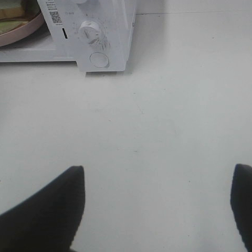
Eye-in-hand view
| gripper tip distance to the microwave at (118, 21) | 39.3 cm |
